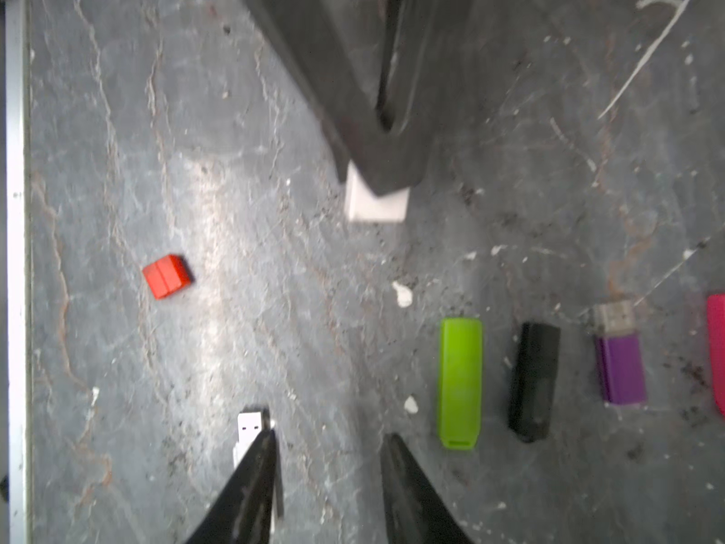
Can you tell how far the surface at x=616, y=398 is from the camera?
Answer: 15.9 centimeters
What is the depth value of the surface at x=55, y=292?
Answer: 14.3 centimeters
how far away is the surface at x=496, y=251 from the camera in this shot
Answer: 16.2 centimeters
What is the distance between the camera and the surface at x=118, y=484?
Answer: 14.6 centimeters
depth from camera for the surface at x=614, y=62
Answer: 16.6 centimeters
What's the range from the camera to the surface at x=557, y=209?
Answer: 16.4 centimeters
